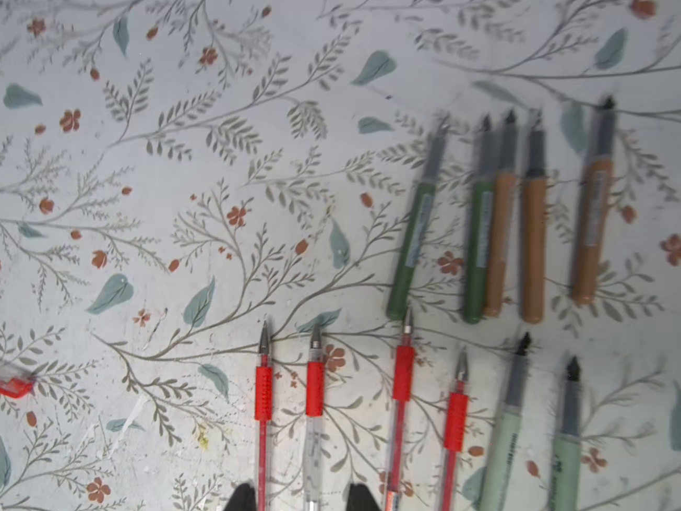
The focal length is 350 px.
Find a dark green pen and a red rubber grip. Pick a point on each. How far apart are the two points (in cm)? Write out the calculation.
Dark green pen: pixel (421, 210), depth ~ 21.1 cm
Red rubber grip: pixel (317, 369), depth ~ 20.7 cm
Gap in the image plane ~ 10.9 cm
Depth gap = 21.1 - 20.7 = 0.4 cm
Distance = sqrt(gap in the image plane**2 + depth gap**2) = sqrt(10.9**2 + 0.4**2) = 10.9 cm
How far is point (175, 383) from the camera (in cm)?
22.0
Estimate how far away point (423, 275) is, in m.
0.216
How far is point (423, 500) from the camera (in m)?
0.200
